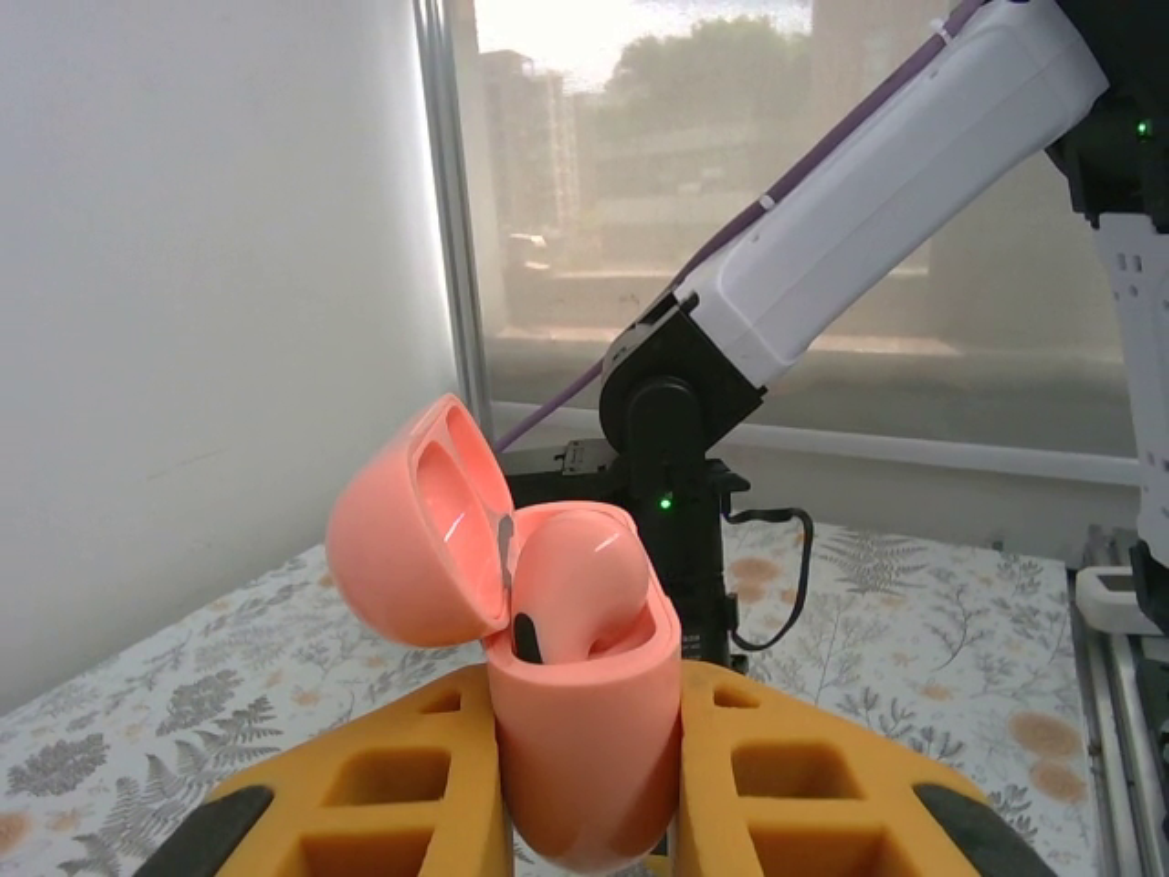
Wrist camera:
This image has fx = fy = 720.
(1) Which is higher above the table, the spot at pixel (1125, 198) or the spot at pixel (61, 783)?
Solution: The spot at pixel (1125, 198).
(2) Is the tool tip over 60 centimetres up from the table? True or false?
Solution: False.
